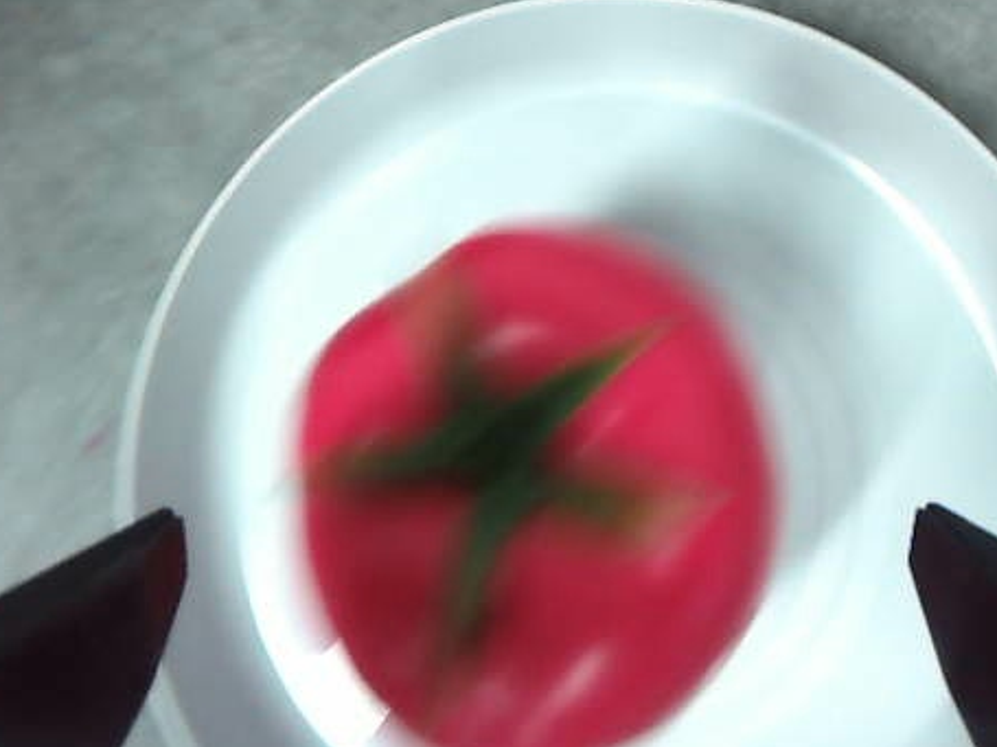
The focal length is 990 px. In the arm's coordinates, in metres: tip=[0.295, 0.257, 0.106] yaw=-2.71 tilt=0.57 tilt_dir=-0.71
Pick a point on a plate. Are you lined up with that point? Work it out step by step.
Plate: pixel (908, 314)
Spot straight below the gripper: (587, 527)
Offset right in the picture ~ 0.049 m
Offset up in the picture ~ 0.037 m
Picture right, in the arm's axes = (cos(yaw), sin(yaw)) = (cos(-2.71), sin(-2.71)) = (-0.908, -0.418)
Picture up, in the arm's axes = (-sin(yaw), cos(yaw)) = (0.418, -0.908)
Move = offset right * picture right + offset up * picture up = 0.049 * (-0.908, -0.418) + 0.037 * (0.418, -0.908) = (-0.029, -0.054) m
Target = tip + move = (0.295, 0.257) + (-0.029, -0.054) = (0.266, 0.203) m
Length of the move = sqrt((-0.029)**2 + (-0.054)**2) = 0.061 m
Lined up (within 0.02 m)? 0.061 >= 0.02, so no
